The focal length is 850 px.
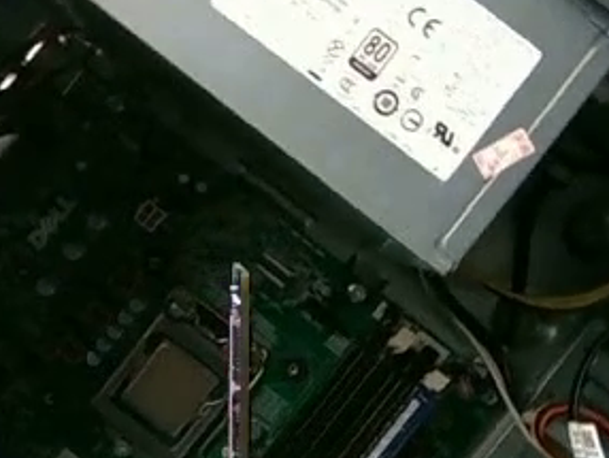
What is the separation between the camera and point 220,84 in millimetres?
221

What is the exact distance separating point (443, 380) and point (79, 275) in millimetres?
158

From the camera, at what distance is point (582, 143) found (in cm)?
38.9

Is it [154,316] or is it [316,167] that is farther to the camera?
[154,316]

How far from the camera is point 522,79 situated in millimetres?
230

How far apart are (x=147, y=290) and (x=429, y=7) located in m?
0.186

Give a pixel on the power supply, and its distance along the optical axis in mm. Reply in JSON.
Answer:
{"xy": [360, 41], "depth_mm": 225}

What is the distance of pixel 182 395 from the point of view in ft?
1.172

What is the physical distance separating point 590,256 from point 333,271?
0.379 ft

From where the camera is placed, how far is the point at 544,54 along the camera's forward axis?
9.06 inches

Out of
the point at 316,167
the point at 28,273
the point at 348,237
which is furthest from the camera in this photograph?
the point at 348,237

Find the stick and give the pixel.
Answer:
(237, 403)

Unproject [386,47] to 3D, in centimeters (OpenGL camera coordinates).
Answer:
(2.1, 4.7, -22.5)

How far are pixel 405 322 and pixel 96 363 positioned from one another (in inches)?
5.25

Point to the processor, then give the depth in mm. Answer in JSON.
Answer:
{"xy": [158, 384], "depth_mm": 356}

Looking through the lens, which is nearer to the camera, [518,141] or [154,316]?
[518,141]

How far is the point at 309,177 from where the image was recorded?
23.1 centimetres

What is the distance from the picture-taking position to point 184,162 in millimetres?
361

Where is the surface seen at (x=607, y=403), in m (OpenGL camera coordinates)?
(0.130, -0.076, -0.388)

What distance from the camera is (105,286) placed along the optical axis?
1.169ft
